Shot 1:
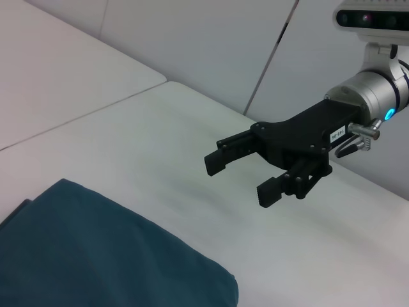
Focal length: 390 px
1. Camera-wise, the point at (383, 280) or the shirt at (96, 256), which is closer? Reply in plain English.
The shirt at (96, 256), it seems.
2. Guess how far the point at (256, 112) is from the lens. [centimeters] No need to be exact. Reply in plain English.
83 centimeters.
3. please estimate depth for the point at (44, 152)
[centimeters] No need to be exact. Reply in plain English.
Looks like 48 centimeters.
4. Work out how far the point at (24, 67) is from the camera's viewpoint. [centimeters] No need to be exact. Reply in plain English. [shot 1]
65 centimeters, roughly.
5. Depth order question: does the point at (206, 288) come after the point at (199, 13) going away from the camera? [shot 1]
No
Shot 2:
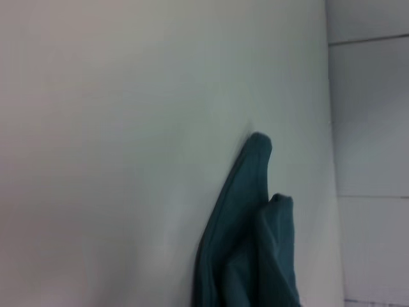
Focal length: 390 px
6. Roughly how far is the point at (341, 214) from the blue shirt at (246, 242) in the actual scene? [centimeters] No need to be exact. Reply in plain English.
I get 86 centimeters.
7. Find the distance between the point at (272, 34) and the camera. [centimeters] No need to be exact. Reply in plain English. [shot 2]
About 39 centimeters from the camera.
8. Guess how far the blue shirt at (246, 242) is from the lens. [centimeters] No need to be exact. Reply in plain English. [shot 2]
About 24 centimeters.
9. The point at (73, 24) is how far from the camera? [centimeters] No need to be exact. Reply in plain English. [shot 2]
The point at (73, 24) sits about 12 centimeters away.
